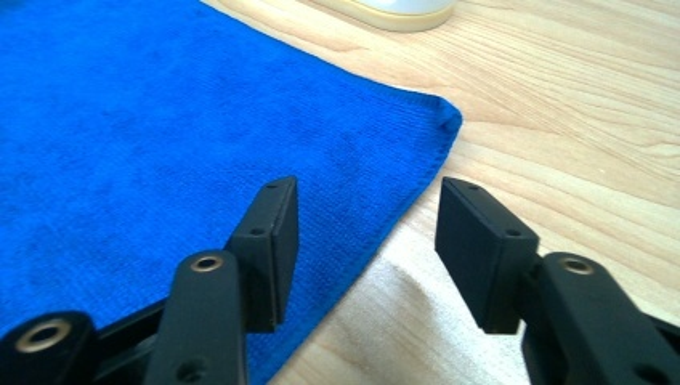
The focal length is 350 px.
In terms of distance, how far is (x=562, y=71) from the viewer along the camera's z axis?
18.7cm

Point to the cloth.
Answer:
(448, 116)

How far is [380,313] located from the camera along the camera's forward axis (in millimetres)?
113

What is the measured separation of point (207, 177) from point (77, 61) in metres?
0.12

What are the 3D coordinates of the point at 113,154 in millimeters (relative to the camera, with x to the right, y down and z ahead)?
(-98, -17, 150)

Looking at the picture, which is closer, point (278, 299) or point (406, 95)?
point (278, 299)

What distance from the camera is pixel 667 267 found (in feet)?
0.41

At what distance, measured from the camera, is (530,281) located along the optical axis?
70mm

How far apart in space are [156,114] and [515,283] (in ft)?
0.54

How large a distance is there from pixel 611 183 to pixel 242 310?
158 millimetres

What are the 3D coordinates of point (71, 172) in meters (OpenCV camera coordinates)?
(-0.112, -0.009, 0.145)

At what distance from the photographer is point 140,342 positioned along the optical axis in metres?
0.07

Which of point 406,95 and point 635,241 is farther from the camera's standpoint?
point 406,95

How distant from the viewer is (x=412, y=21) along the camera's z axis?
202mm

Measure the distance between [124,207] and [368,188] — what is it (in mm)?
96

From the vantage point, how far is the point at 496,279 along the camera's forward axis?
2.89 inches

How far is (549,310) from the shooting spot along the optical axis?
61mm

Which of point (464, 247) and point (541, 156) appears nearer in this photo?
point (464, 247)
